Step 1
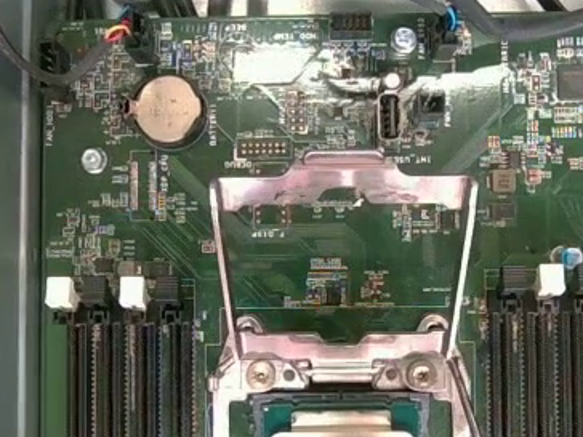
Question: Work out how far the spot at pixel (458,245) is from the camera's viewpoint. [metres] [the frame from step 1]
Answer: 0.181 m.

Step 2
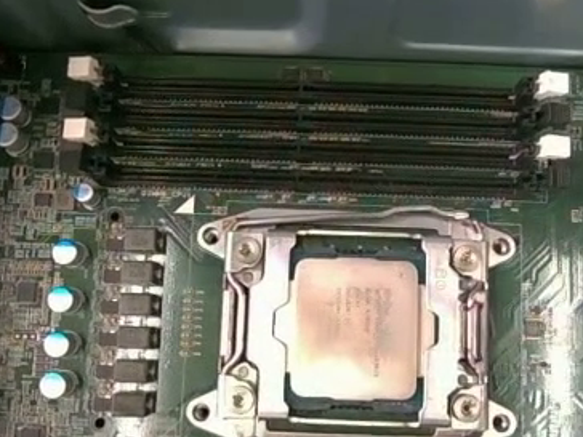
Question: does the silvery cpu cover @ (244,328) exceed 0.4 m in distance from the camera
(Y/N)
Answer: N.

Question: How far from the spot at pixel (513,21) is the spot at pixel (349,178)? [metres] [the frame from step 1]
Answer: 0.067 m.

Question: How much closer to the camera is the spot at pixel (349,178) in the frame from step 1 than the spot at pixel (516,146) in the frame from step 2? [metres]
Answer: 0.032 m.

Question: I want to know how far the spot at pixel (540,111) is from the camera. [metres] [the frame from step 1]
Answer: 0.191 m.

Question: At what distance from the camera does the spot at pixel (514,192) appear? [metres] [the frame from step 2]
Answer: 0.204 m.

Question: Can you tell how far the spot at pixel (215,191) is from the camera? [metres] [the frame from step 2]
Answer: 0.210 m.

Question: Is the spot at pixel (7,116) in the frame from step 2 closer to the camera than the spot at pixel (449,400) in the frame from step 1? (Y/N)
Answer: N.

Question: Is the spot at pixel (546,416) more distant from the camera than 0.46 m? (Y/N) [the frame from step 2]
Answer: N.

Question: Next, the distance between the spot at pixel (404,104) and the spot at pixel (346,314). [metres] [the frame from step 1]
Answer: 0.065 m.

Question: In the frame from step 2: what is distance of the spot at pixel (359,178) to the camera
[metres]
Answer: 0.207 m.

